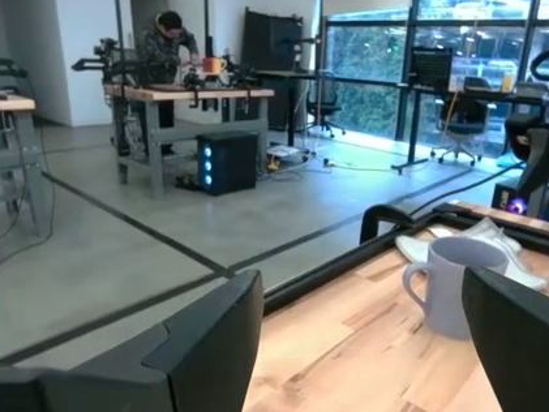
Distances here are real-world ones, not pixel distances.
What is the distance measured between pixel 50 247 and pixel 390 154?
3684 mm

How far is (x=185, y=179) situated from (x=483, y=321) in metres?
3.67

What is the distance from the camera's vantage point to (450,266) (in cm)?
43.8

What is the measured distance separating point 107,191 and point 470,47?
3856 millimetres

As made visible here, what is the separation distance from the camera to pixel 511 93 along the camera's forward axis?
3.34 metres

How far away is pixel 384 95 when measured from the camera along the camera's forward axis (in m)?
5.12

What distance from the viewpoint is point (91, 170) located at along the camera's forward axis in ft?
13.63

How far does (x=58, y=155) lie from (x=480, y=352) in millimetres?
5058

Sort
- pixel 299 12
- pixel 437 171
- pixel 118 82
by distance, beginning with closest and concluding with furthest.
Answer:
pixel 118 82 → pixel 437 171 → pixel 299 12

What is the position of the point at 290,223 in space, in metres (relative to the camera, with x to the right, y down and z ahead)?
(0.119, 0.123, 2.970)

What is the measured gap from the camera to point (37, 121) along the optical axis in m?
5.93

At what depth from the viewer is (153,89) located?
128.08 inches

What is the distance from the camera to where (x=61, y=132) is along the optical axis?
18.238 feet

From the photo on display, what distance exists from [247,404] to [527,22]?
15.797 ft

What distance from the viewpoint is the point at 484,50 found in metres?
4.23

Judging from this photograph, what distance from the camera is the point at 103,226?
2.91m

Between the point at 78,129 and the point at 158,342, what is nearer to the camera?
the point at 158,342

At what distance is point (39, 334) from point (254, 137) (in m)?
2.18

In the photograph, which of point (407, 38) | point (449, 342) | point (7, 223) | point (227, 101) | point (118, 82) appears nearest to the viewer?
point (449, 342)

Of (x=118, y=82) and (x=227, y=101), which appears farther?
(x=227, y=101)

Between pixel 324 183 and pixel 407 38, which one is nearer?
pixel 324 183

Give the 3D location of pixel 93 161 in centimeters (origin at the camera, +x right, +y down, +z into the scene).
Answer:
(-179.4, -44.9, 445.7)

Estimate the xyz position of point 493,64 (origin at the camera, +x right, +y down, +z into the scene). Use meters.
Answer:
(2.290, -1.484, 4.191)
